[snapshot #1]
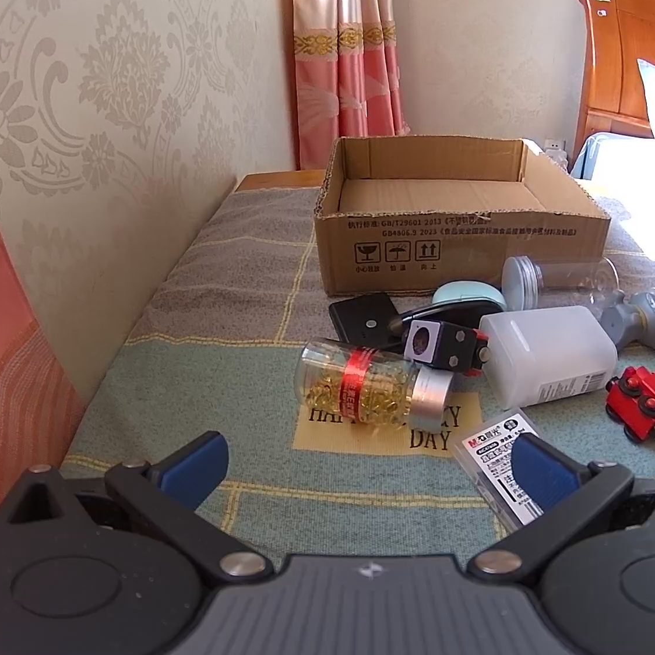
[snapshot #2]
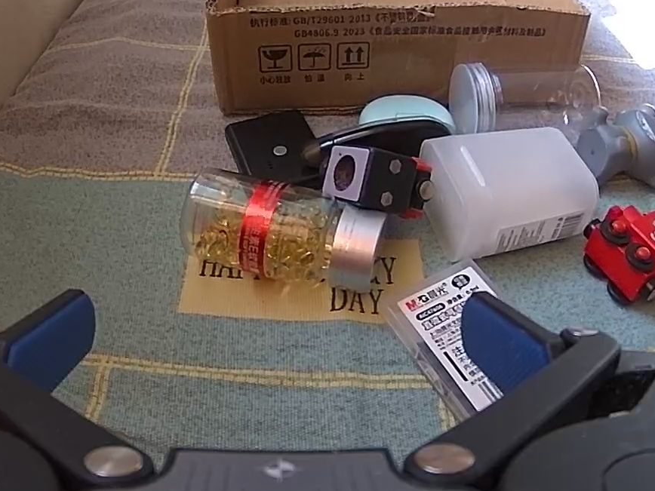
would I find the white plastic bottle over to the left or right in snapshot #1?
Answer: right
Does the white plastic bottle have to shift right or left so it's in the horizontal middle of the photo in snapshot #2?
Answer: left
